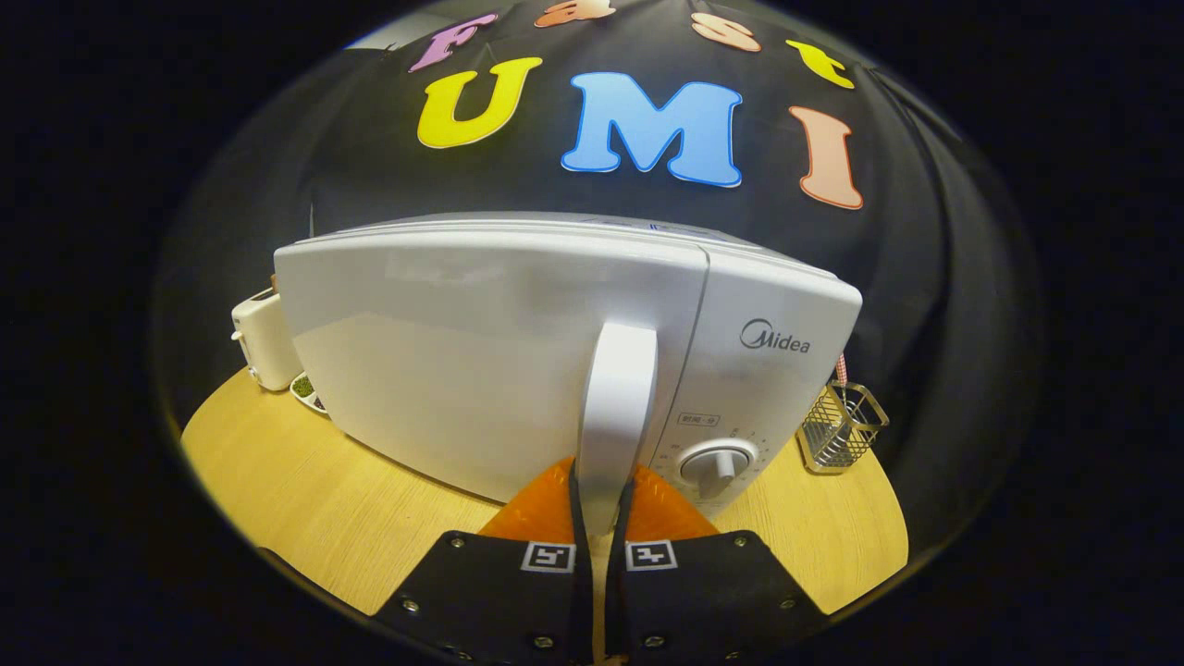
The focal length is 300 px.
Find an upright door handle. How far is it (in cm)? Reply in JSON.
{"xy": [618, 407], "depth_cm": 9.2}
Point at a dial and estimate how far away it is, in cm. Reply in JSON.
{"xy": [714, 462], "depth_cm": 13.0}
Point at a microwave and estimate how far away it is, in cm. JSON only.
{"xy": [519, 361], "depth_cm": 12.2}
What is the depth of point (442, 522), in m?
0.188
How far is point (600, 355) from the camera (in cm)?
9.6
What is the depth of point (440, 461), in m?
0.185
